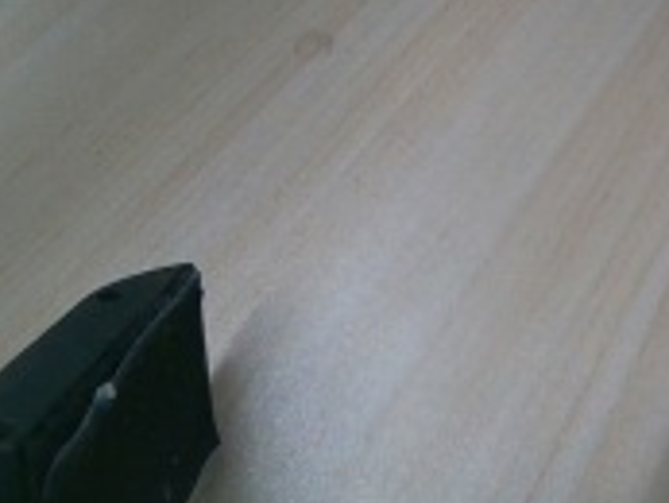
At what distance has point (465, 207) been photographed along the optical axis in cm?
11.7

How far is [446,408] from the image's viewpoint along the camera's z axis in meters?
0.10

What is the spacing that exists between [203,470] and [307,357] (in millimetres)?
18

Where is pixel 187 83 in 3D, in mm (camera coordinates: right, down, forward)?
(-22, -26, 133)

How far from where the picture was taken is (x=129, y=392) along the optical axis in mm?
76

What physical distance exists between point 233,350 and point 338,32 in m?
0.06

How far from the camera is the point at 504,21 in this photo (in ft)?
0.44

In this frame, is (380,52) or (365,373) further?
(380,52)

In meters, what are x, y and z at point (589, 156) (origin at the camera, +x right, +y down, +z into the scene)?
(0.037, -0.014, 0.119)

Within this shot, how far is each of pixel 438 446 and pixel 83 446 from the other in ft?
0.15

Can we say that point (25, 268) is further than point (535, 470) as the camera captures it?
Yes

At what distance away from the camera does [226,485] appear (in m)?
0.10

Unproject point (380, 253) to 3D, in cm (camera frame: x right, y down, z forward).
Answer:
(0.7, 0.0, 11.5)

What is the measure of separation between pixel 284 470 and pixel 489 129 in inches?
2.25

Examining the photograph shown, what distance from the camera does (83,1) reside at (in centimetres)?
14.4

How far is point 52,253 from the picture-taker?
0.395 ft

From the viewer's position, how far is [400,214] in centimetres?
11.7

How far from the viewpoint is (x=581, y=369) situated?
103mm

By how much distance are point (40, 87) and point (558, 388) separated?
0.297 feet

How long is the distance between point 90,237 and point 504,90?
0.06 metres

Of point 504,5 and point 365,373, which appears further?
point 504,5
